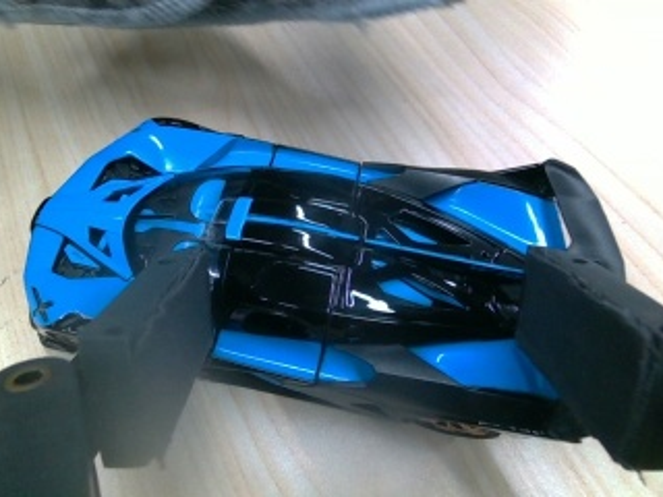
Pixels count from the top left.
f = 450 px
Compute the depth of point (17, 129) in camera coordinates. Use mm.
about 163 mm

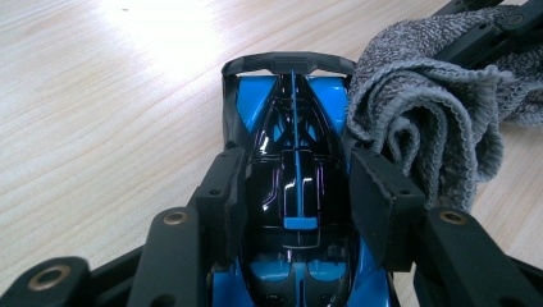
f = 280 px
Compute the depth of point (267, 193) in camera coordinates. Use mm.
about 94 mm

